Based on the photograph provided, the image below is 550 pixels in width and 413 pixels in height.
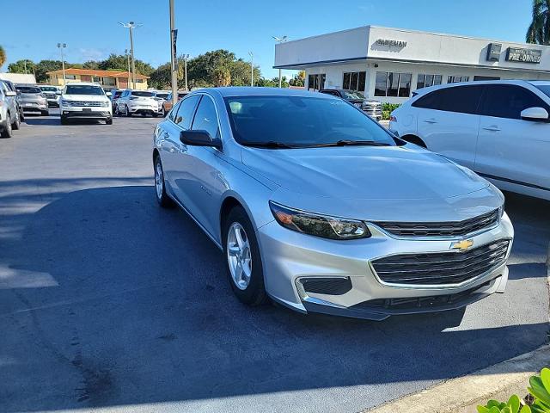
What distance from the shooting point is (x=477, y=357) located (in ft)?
9.37

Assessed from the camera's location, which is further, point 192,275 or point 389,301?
point 192,275

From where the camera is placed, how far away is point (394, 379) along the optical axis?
2627 millimetres

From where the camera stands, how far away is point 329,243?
2.66 m

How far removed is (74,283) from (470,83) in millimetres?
6099

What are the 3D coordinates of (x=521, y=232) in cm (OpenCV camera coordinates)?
(302, 32, 542)

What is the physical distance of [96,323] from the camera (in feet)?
10.2

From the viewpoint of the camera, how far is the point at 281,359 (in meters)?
2.78

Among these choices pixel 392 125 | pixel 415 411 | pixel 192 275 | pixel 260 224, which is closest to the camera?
pixel 415 411

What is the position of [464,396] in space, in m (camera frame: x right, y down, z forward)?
(1.05, 1.05, 2.46)

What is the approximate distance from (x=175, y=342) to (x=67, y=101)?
18082 mm

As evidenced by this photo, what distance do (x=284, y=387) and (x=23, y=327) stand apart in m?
1.87

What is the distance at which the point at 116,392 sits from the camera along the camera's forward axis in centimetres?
244

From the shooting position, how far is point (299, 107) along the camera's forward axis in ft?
14.4

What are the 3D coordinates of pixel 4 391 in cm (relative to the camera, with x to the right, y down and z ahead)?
(-147, 101, 241)

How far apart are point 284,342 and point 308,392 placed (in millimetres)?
510

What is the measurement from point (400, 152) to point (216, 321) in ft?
6.85

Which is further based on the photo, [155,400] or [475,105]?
[475,105]

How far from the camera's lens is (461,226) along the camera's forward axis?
9.12 feet

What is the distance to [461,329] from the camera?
3.17m

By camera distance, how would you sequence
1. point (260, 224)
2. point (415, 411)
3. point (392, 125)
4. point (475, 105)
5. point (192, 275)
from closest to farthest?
point (415, 411) → point (260, 224) → point (192, 275) → point (475, 105) → point (392, 125)

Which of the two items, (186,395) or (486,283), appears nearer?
(186,395)

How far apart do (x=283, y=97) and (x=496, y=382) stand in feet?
10.3
